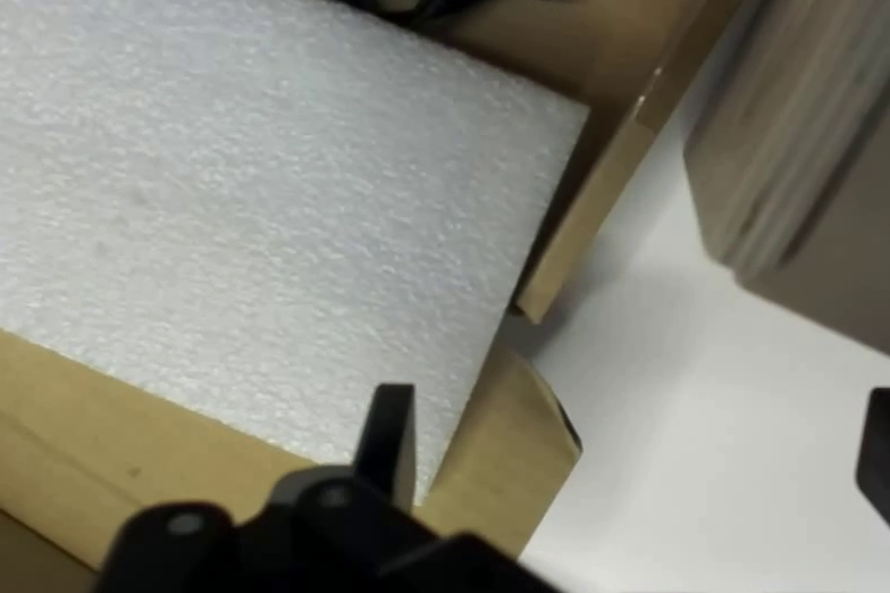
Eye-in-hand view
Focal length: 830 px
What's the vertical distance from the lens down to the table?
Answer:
26.4 centimetres.
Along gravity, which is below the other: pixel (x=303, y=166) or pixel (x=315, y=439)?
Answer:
Pixel (x=303, y=166).
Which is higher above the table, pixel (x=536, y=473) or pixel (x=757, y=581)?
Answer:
Pixel (x=536, y=473).
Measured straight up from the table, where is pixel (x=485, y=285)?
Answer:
5.6 centimetres.
